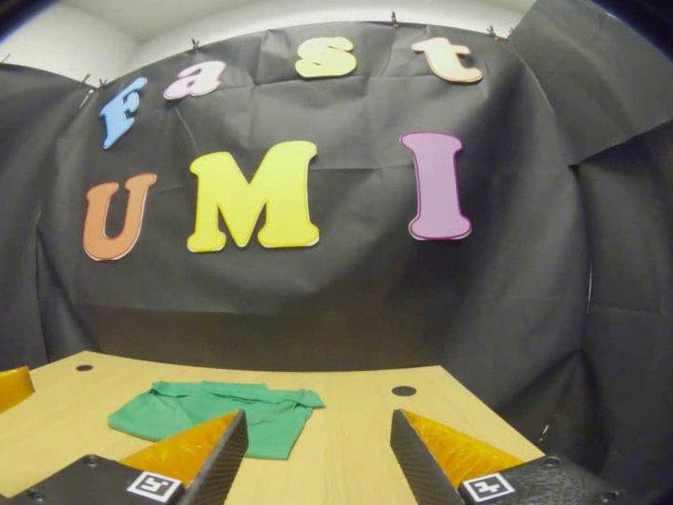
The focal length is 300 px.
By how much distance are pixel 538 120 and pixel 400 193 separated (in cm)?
56.8

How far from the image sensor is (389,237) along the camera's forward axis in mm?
656

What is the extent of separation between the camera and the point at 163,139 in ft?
2.614

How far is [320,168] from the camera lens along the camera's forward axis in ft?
2.346

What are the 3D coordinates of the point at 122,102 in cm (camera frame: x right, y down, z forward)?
(-90.5, -79.5, 87.1)

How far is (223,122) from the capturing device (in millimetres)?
775

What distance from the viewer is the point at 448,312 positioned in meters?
0.665

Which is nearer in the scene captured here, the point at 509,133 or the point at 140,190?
the point at 509,133

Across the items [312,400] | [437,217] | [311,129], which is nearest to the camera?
[312,400]

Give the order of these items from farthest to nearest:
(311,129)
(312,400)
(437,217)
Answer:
1. (311,129)
2. (437,217)
3. (312,400)

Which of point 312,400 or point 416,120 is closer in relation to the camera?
point 312,400

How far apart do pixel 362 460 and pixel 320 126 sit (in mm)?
849

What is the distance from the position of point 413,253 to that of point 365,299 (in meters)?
0.161

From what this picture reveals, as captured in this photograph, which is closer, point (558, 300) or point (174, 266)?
point (558, 300)

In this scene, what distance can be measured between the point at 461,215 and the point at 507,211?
0.138 metres

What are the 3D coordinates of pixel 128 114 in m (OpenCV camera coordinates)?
(-0.812, -0.674, 0.847)

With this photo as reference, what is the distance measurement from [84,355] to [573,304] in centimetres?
146.5

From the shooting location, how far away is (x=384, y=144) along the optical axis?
706mm

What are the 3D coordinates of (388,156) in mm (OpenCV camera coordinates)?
(130, -272, 694)

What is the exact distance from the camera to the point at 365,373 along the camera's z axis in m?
0.670

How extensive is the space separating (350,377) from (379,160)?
0.602 meters

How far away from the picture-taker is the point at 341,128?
736 mm

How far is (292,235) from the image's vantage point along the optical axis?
2.270ft
